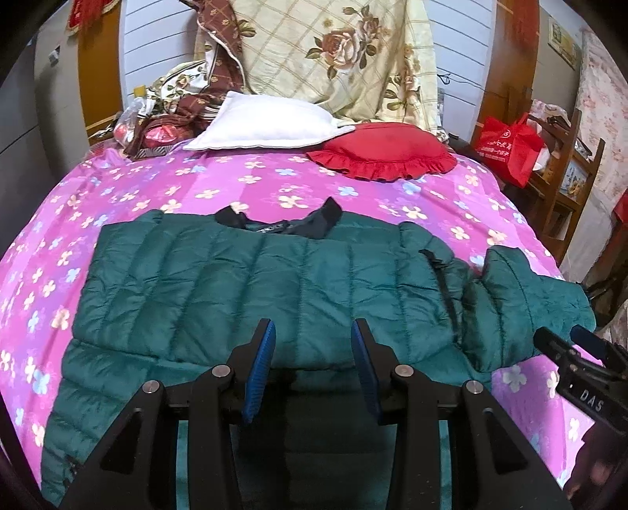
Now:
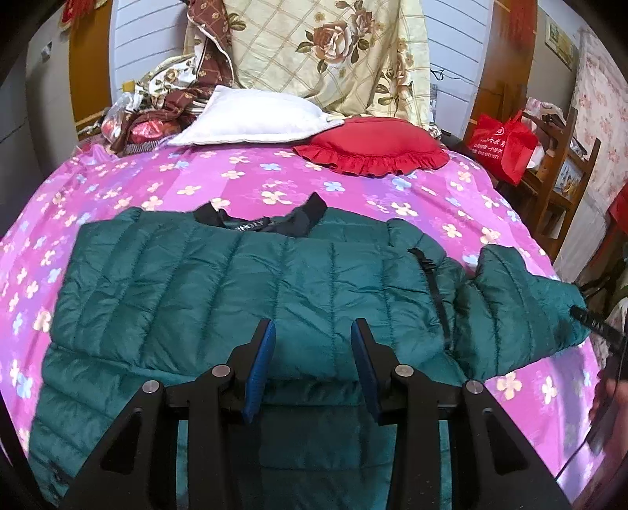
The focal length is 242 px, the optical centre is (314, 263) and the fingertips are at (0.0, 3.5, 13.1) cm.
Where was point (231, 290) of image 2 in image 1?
[259, 287]
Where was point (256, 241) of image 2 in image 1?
[279, 242]
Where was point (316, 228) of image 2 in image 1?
[333, 230]
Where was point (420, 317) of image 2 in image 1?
[430, 312]
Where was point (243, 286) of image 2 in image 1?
[269, 283]
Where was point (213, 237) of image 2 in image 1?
[238, 238]
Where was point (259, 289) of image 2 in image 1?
[285, 286]
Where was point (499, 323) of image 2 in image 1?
[503, 318]
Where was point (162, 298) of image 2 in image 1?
[191, 295]
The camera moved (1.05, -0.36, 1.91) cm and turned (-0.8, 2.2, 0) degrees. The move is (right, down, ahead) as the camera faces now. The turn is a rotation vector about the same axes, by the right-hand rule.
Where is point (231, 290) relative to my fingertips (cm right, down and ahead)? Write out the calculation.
In image 1: (259, 287)
Lens distortion: too large to triangulate
Estimated depth ≈ 18.7 cm
Right of the camera ≈ -6.7 cm
Down from the camera ≈ 2.2 cm
Offset = (right, down, depth) - fingertips = (-6.7, 2.2, 18.7) - (0.0, 3.5, 13.1) = (-6.7, -1.3, 5.6) cm
Would closing now pinch that exact spot? no
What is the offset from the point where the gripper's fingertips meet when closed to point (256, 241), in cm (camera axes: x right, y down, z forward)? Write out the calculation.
In image 1: (279, 242)
Lens distortion: too large to triangulate
Estimated depth ≈ 23.2 cm
Right of the camera ≈ -5.7 cm
Down from the camera ≈ -2.2 cm
Offset = (right, down, depth) - fingertips = (-5.7, -2.2, 23.2) - (0.0, 3.5, 13.1) = (-5.7, -5.7, 10.1) cm
Would closing now pinch that exact spot? no
